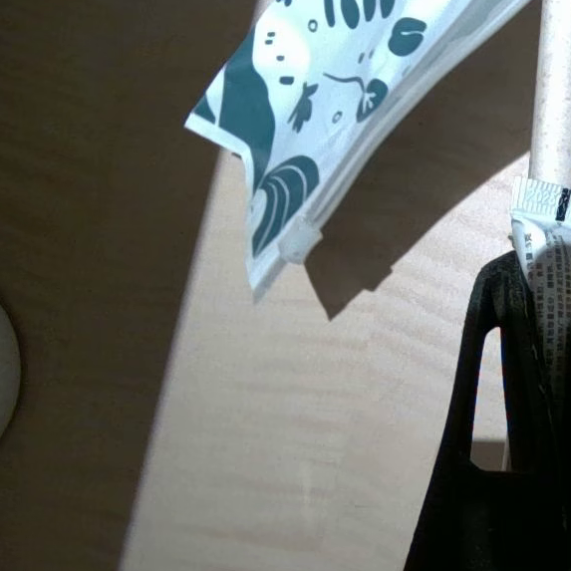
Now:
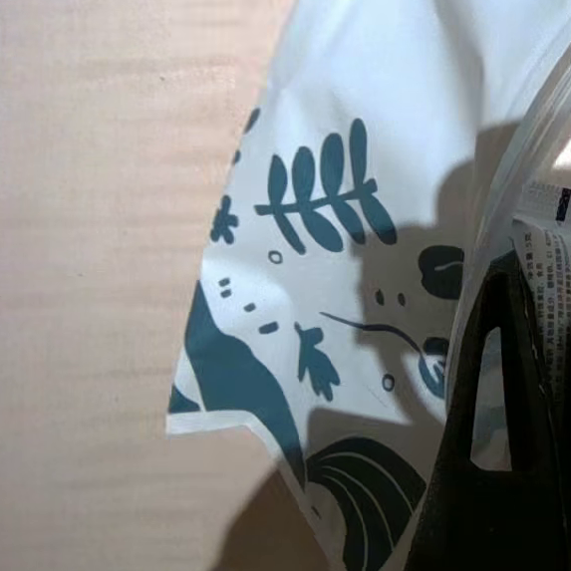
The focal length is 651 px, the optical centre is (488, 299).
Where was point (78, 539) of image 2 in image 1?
[245, 434]
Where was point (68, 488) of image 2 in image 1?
[245, 391]
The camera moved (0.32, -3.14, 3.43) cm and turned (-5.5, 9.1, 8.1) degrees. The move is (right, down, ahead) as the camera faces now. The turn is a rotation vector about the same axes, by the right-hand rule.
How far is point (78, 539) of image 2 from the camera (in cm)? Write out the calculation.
Match in image 1: (245, 434)
Lens distortion: small
Corrected for the turn = (245, 434) rotated by (5.5, -9.1, -8.1) degrees = (144, 419)
Shift in y = 419 − 539 = -120 px
Pixels from centre = 419 − 299 = 120 px
Depth = (focal length × move down − pixels from centre × move ahead) / shift = (651 × (-3.14) − 120 × 3.43) / (-120) = (-2044.14 − 411.6) / (-120) = -2455.74 / (-120) = 20.5 cm
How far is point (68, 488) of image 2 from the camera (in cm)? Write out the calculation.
Match in image 1: (245, 391)
Lens distortion: small
Corrected for the turn = (245, 391) rotated by (5.5, -9.1, -8.1) degrees = (135, 375)
Shift in y = 375 − 488 = -113 px
Pixels from centre = 375 − 299 = 76 px
Depth = (focal length × move down − pixels from centre × move ahead) / shift = (651 × (-3.14) − 76 × 3.43) / (-113) = (-2044.14 − 260.68) / (-113) = -2304.82 / (-113) = 20.4 cm
